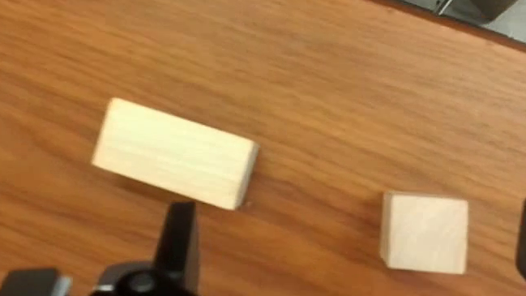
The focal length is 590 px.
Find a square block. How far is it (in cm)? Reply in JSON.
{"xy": [425, 225], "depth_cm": 22.8}
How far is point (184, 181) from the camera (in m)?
0.239
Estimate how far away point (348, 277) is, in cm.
26.1
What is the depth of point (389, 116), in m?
0.260
